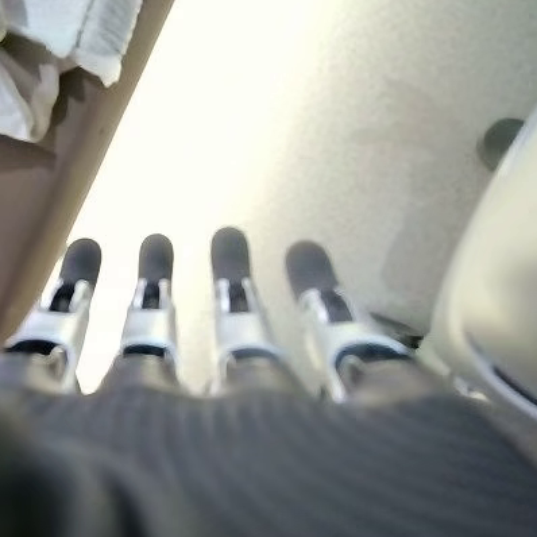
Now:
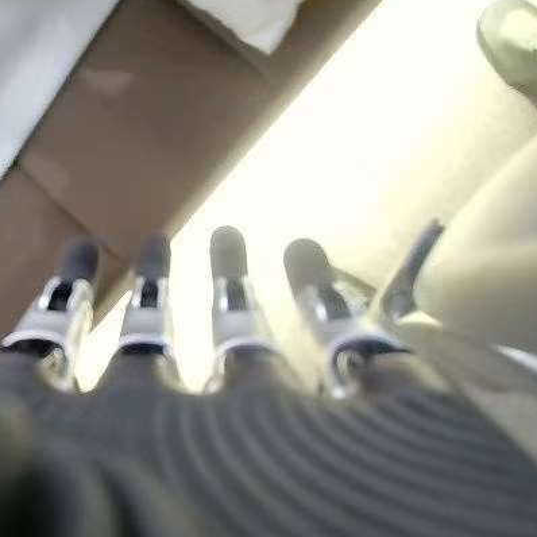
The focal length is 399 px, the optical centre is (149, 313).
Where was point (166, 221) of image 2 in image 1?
[18, 288]
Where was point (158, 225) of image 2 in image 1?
[14, 292]
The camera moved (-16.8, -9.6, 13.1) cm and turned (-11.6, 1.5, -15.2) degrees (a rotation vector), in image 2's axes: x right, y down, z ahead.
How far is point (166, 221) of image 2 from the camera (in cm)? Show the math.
Match in image 1: (18, 288)
Lens distortion: small
Corrected for the turn = (18, 288) rotated by (11.6, -1.5, 15.2) degrees = (23, 168)
Parallax in x = 23 − 166 = -143 px
Pixels from centre = 23 − 149 = -126 px
Depth = (focal length × move right − pixels from centre × move ahead) ÷ parallax = (399 × (-16.8) − (-126) × 13.1) ÷ (-143) = (-6703.2 − (-1650.6)) ÷ (-143) = -5052.6 ÷ (-143) = 35.3 cm
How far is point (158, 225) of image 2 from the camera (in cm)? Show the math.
Match in image 1: (14, 292)
Lens distortion: small
Corrected for the turn = (14, 292) rotated by (11.6, -1.5, 15.2) degrees = (18, 171)
Parallax in x = 18 − 158 = -140 px
Pixels from centre = 18 − 149 = -131 px
Depth = (focal length × move right − pixels from centre × move ahead) ÷ parallax = (399 × (-16.8) − (-131) × 13.1) ÷ (-140) = (-6703.2 − (-1716.1)) ÷ (-140) = -4987.1 ÷ (-140) = 35.6 cm
